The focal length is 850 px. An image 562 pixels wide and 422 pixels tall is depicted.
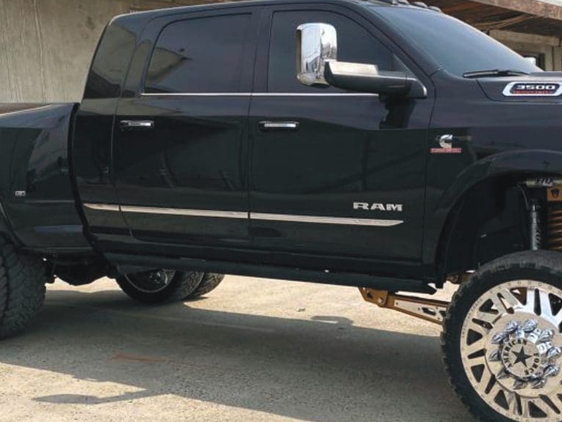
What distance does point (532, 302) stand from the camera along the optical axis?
3820 millimetres

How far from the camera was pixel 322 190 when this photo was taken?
4475 mm

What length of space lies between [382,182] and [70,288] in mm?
5198

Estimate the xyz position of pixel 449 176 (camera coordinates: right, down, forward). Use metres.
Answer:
(0.81, -0.17, 4.08)

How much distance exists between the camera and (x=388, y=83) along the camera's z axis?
13.5ft

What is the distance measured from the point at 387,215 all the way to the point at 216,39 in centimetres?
159

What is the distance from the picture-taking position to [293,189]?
4.57m

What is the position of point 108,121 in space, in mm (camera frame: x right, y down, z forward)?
(-1065, -553, 5384)

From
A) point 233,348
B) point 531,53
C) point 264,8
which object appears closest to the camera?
point 264,8

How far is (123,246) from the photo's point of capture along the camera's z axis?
5.49 meters

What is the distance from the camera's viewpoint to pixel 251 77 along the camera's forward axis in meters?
4.86

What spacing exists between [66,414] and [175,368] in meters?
0.95

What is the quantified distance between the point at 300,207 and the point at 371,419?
1152mm

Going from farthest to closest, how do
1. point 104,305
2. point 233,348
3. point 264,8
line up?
point 104,305
point 233,348
point 264,8

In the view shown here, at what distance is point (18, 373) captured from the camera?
536cm

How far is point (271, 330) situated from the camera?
6.30 m

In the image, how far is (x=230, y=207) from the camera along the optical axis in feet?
15.9

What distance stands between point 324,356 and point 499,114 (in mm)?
2246

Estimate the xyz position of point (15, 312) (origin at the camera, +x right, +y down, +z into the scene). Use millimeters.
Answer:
(-1801, 688, 5986)

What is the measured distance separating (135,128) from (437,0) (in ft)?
31.8

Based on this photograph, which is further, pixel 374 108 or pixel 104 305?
pixel 104 305

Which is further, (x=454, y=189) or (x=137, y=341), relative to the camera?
(x=137, y=341)

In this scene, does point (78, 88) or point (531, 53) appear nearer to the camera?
point (78, 88)
